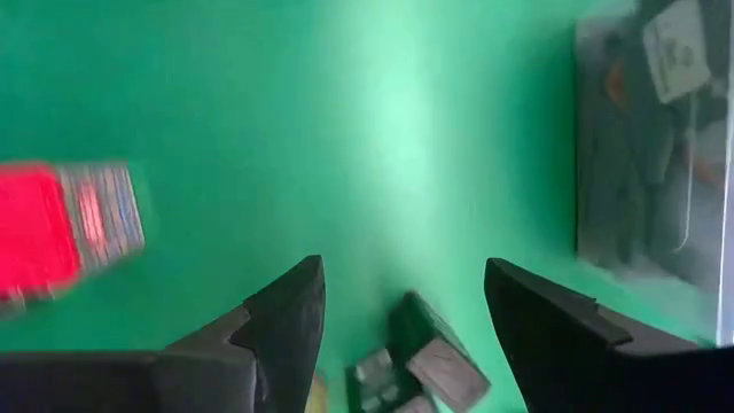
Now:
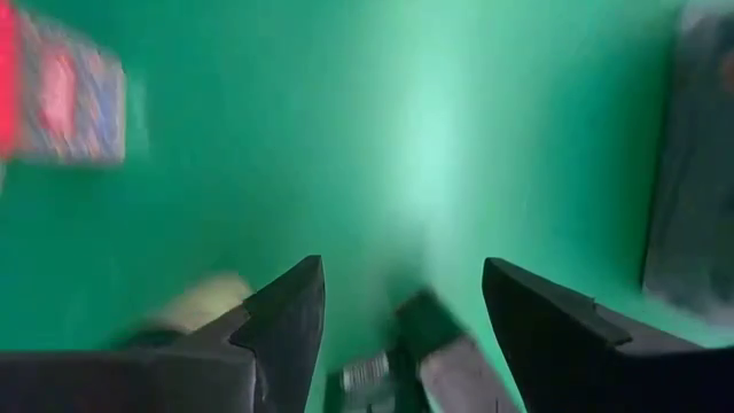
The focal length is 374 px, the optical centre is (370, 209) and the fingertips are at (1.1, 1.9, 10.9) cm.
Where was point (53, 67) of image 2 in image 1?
[87, 200]
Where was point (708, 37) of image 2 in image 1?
[597, 51]
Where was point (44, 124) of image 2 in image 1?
[91, 246]
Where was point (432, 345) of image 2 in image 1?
[423, 340]
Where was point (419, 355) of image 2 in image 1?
[412, 349]
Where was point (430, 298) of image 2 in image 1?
[416, 296]
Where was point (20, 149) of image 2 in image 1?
[82, 273]
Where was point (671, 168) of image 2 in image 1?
[585, 155]
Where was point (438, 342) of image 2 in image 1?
[427, 337]
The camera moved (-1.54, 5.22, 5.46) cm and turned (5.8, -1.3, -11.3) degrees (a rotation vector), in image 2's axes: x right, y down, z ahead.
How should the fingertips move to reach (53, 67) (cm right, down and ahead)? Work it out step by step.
Match in image 1: (87, 200)
Lens distortion: small
Without the rotation = (87, 200) rotated by (-5.8, 1.3, 11.3) degrees = (105, 184)
Disparity in y = 184 − 67 = 117 px
Pixels from centre = 184 − 209 = -25 px
Depth = (focal length × move down − pixels from centre × move ahead) ÷ disparity = (374 × 5.22 − (-25) × 5.46) ÷ 117 = (1952.28 − (-136.5)) ÷ 117 = 2088.78 ÷ 117 = 17.9 cm
Right of the camera ≈ -15.4 cm
Down from the camera ≈ -6.9 cm
From the fingertips = (right, down, depth) − fingertips = (-15.4, -6.9, 17.9) − (1.1, 1.9, 10.9) = (-16.5, -8.8, 7.0) cm
Between the fingers? no
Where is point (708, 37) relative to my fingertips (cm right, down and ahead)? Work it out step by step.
Match in image 1: (597, 51)
Lens distortion: small
Without the rotation = (597, 51) rotated by (-5.8, 1.3, 11.3) degrees = (624, 139)
Disparity in y = 139 − 37 = 102 px
Pixels from centre = 139 − 209 = -70 px
Depth = (focal length × move down − pixels from centre × move ahead) ÷ disparity = (374 × 5.22 − (-70) × 5.46) ÷ 102 = (1952.28 − (-382.2)) ÷ 102 = 2334.48 ÷ 102 = 22.9 cm
Right of the camera ≈ 20.9 cm
Down from the camera ≈ -10.6 cm
From the fingertips = (right, down, depth) − fingertips = (20.9, -10.6, 22.9) − (1.1, 1.9, 10.9) = (19.8, -12.5, 12.0) cm
Between the fingers? no
